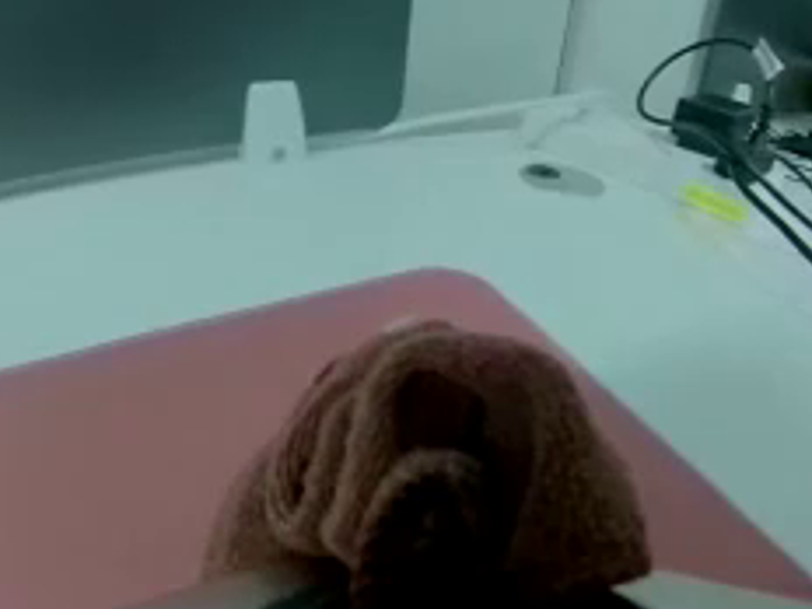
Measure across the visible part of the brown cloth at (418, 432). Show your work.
Actual span ≈ 4.7 cm
Edges: (411, 327), (431, 596)
Span in pixels = sqrt((431 - 411)^2 + (596 - 327)^2) = 270 px
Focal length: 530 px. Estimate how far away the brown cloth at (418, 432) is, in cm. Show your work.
Distance = focal length * actual span / span in pixels = 530 * 4.7 / 270 = 9.2 cm
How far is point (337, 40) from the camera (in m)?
0.338
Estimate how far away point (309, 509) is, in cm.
9.4
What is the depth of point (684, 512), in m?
0.155
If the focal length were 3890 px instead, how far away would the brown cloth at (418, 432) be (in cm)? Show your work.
Distance = focal length * actual span / span in pixels = 3890 * 4.7 / 270 = 67.7 cm
